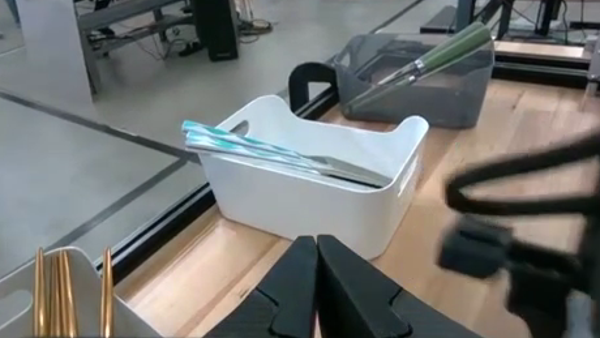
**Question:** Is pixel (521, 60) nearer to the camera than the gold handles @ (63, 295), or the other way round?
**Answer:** gold handles @ (63, 295)

